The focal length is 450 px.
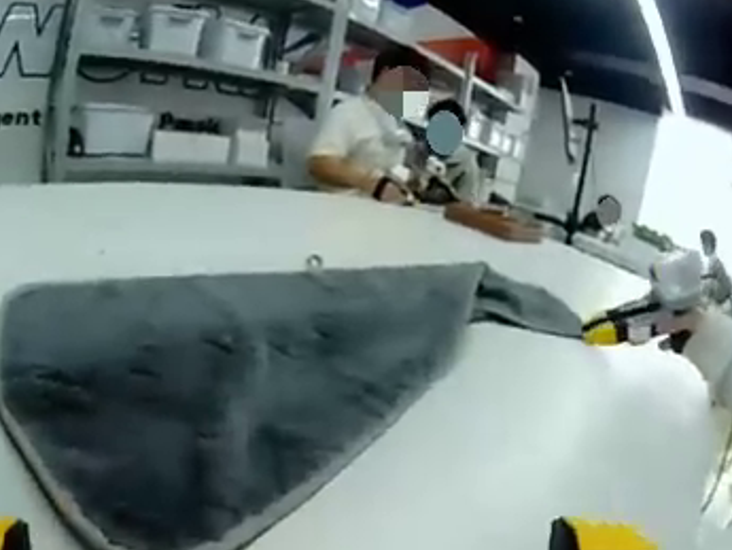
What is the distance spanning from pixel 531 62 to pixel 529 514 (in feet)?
19.73

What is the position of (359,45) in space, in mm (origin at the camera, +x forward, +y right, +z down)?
(3231, 18, -1807)

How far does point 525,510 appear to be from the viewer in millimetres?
216

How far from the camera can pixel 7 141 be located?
1.84 metres

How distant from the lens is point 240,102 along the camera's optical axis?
2888 mm

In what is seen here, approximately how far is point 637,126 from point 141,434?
6.70 metres

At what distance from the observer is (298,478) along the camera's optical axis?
0.642 ft

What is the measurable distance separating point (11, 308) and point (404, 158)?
180.7 centimetres

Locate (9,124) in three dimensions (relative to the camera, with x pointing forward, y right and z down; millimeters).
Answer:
(1818, -1902, -926)

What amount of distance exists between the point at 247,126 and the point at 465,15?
9.527 feet

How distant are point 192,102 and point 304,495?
9.667 ft

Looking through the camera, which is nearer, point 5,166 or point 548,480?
point 548,480

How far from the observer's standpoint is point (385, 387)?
0.991 feet

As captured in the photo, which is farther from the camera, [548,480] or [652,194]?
[652,194]

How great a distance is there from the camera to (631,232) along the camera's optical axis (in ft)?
11.64

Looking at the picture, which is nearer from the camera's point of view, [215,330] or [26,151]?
[215,330]

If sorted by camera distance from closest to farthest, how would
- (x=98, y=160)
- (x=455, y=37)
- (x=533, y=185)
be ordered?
(x=98, y=160), (x=455, y=37), (x=533, y=185)

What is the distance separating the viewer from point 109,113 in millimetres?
1935

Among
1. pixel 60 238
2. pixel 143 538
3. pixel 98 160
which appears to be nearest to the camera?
pixel 143 538

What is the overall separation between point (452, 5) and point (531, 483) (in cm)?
473.1

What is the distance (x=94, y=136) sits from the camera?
1.93 metres

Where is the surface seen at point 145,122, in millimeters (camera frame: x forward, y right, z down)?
(2118, -1141, -859)

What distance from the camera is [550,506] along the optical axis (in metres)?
0.22
